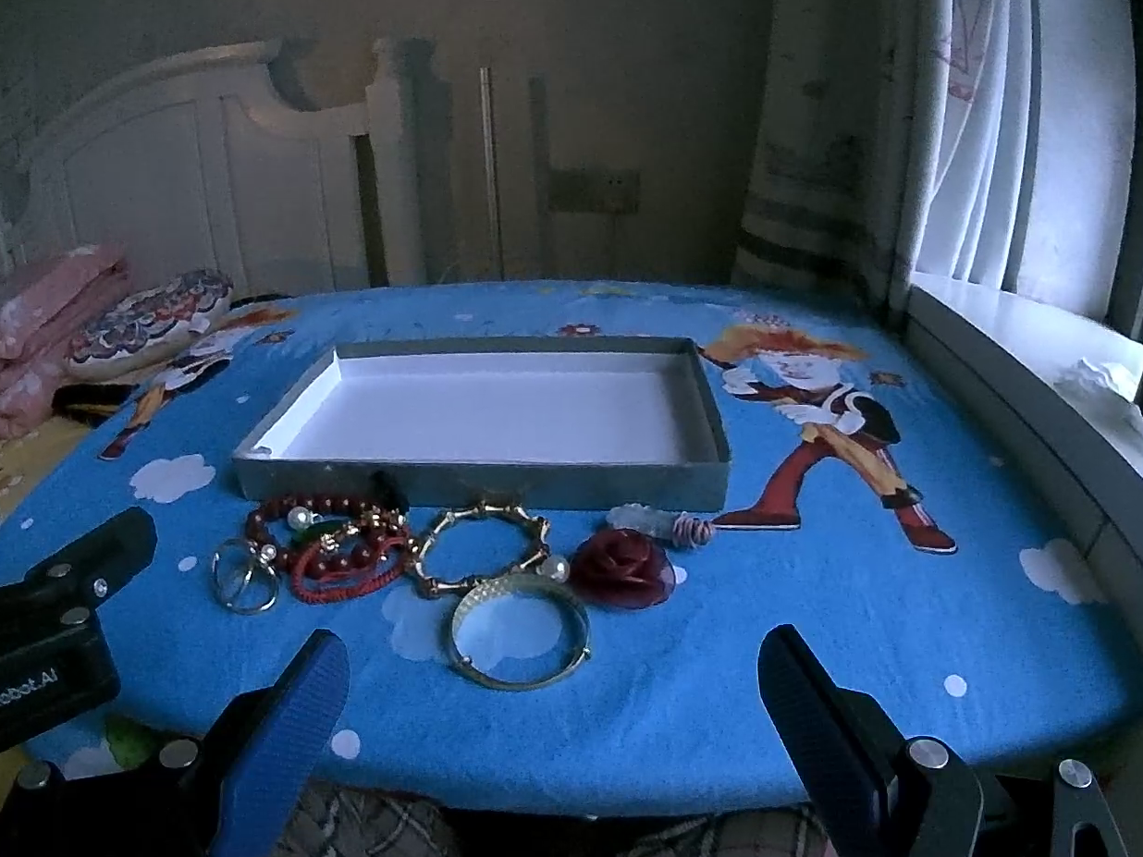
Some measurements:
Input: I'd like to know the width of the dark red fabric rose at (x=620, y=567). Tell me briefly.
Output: Best guess: 4.7 centimetres.
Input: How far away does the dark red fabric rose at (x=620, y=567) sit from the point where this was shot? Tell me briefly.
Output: Maybe 25.2 centimetres.
